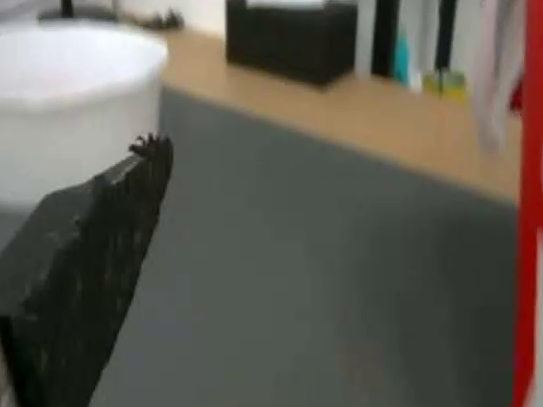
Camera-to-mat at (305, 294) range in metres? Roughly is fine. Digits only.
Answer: 0.43
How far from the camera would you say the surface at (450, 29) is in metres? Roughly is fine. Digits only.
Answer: 1.46
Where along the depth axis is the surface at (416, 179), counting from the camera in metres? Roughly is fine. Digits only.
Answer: 0.57
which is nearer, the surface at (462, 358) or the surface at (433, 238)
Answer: surface at (462, 358)
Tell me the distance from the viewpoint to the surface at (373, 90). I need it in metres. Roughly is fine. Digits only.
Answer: 0.81
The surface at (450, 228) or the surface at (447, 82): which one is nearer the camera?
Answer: surface at (450, 228)
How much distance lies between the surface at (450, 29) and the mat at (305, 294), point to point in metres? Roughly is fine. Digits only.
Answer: 1.25
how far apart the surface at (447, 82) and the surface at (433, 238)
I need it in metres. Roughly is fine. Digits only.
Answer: 0.75
